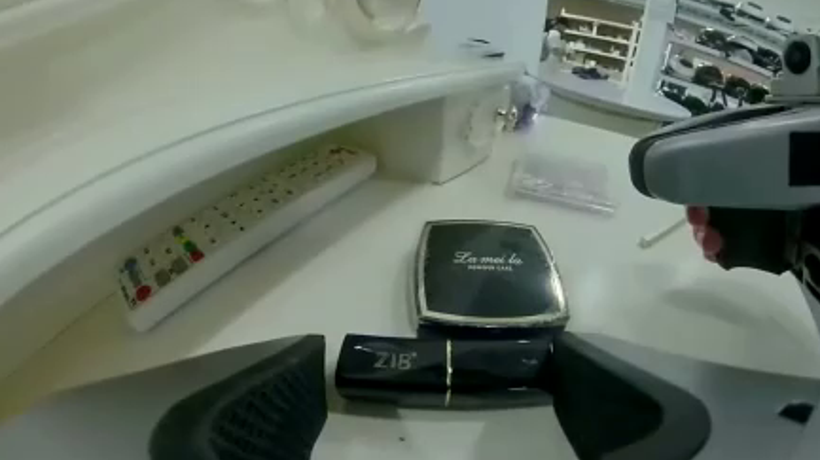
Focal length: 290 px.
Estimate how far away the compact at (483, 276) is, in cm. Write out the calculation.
Real span ≈ 6.6 cm
Edges: (415, 276), (559, 276)
Span in pixels = 559 - 415 = 144 px
Depth = focal length × real span / span in pixels = 290 × 6.6 / 144 = 13.3 cm
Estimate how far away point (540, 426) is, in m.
0.087
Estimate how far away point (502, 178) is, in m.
0.244
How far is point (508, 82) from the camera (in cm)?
24.3
